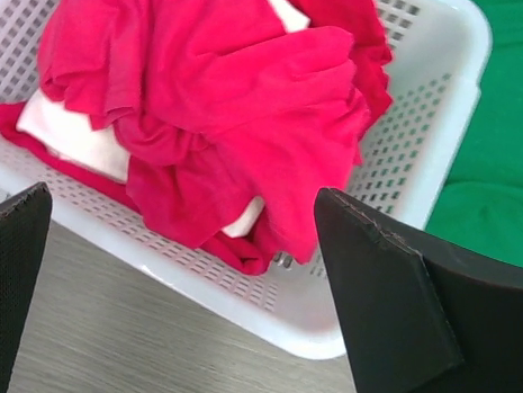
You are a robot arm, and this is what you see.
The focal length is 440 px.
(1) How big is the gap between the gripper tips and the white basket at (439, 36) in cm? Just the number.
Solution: 26.0
